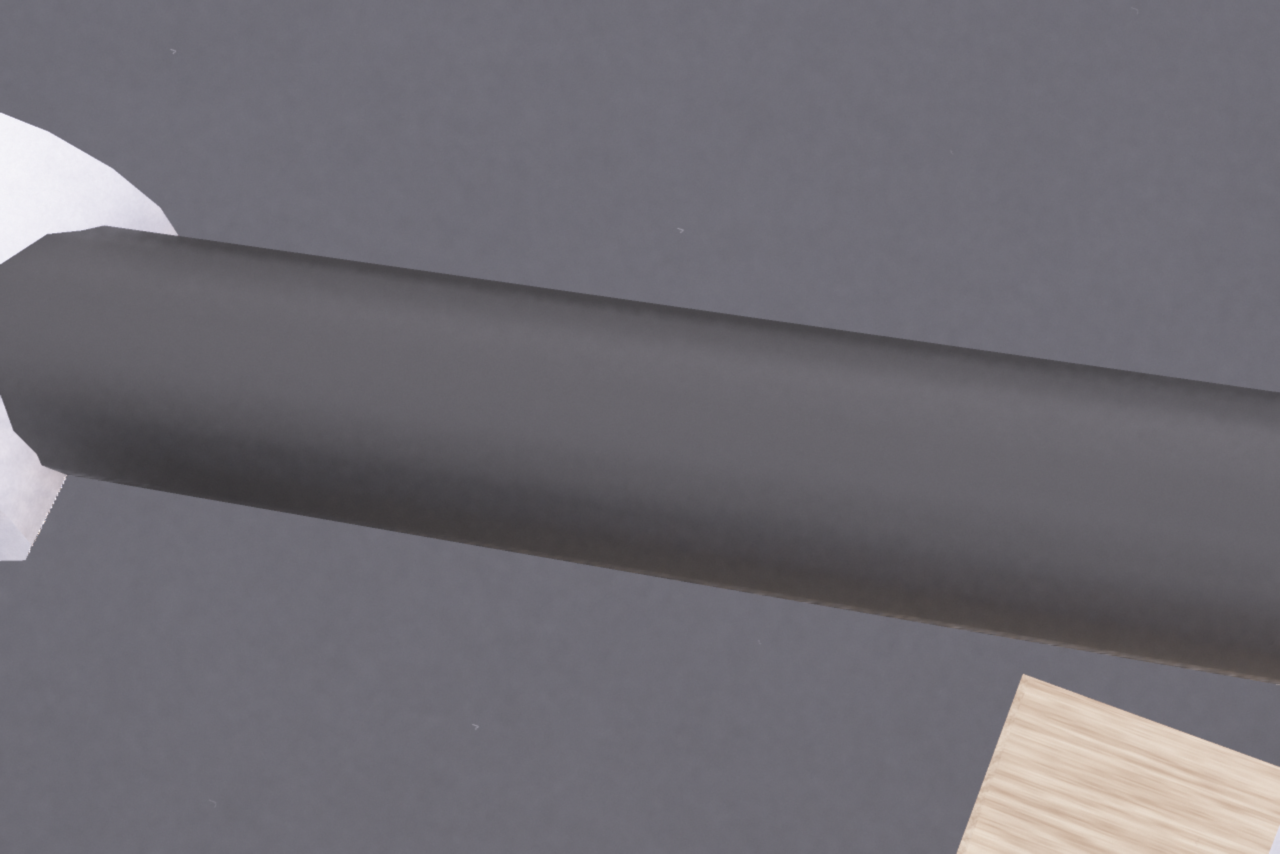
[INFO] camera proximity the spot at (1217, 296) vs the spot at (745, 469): the spot at (745, 469)
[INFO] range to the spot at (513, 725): 163 cm
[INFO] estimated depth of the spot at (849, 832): 162 cm
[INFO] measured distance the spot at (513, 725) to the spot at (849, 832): 13 cm
